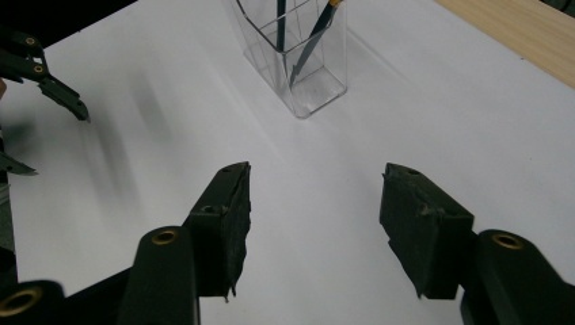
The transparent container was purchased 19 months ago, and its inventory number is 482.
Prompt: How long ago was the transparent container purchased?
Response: The transparent container was purchased 19 months ago.

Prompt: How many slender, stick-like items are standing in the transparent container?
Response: Two slender items.

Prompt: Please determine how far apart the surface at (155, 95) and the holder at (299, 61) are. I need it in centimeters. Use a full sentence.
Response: The vector from the surface at (155, 95) to the holder at (299, 61) has a length of 19.8 centimeters.

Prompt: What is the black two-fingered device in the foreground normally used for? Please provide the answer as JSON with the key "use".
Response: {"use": "grasping and holding objects"}

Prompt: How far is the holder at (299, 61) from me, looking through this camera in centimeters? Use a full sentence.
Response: In camera coordinates, the holder at (299, 61) has a depth of 22.1 centimeters.

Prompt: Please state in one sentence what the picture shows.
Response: The picture shows black gripper fingers over a white surface, with a clear container holding slender items at the top and another dark gripper at the left edge.

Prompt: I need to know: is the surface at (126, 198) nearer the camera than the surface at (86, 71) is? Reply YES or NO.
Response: YES

